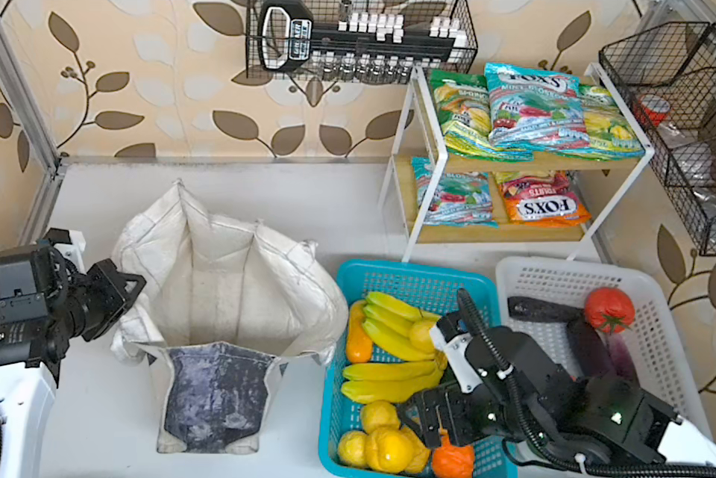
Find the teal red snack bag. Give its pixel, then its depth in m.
(531, 110), 0.758 m
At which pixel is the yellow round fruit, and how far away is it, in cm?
(351, 449), 79.5 cm
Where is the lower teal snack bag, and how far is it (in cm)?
(461, 199), 90.6 cm
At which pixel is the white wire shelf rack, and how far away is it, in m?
(422, 113), 0.797 m
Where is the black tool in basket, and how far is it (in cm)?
(288, 35), 85.1 cm
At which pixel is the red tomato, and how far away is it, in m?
(609, 310), 0.893 m
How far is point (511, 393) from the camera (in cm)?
53.2
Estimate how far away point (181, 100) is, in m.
1.138
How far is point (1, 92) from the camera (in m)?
1.080
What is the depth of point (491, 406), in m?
0.603
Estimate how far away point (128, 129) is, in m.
1.209
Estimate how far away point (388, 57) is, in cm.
87.5
